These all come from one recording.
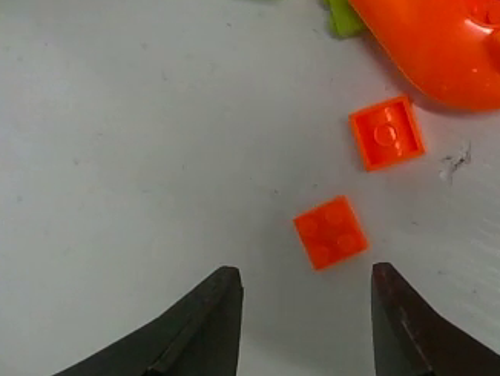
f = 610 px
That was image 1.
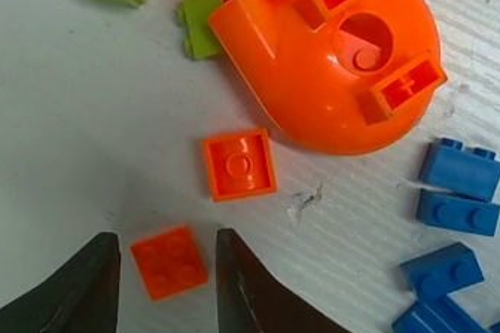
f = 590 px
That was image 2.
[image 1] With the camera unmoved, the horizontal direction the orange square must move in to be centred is left.
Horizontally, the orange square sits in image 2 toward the left.
